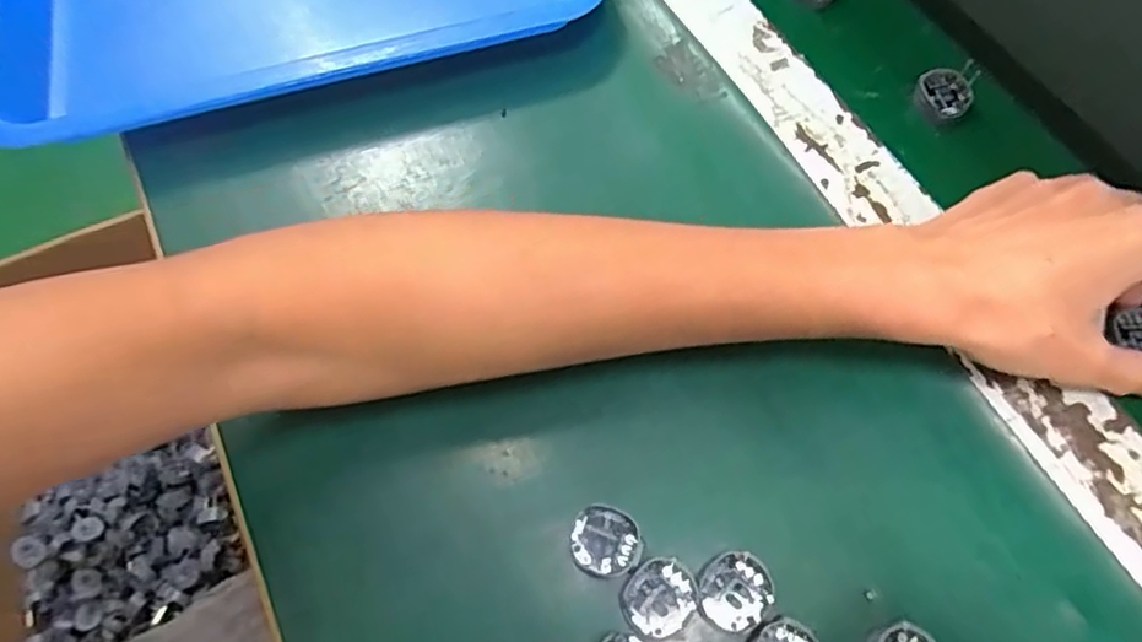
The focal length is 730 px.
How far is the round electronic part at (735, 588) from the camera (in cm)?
27.0
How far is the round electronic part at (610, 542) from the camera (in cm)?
27.9
